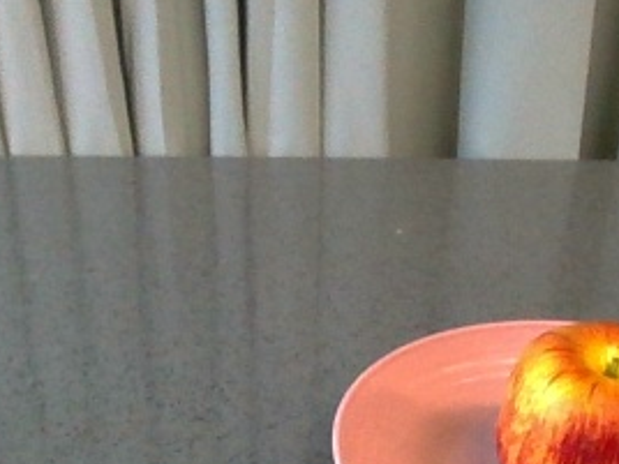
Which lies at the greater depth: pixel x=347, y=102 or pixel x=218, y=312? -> pixel x=347, y=102
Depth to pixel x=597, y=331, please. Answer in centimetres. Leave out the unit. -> 32.7
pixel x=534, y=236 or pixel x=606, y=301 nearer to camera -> pixel x=606, y=301
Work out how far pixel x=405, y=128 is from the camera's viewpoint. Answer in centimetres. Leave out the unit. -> 75.9
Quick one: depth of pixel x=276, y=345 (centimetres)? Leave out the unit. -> 45.9
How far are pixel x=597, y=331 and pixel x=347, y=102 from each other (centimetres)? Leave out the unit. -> 43.4
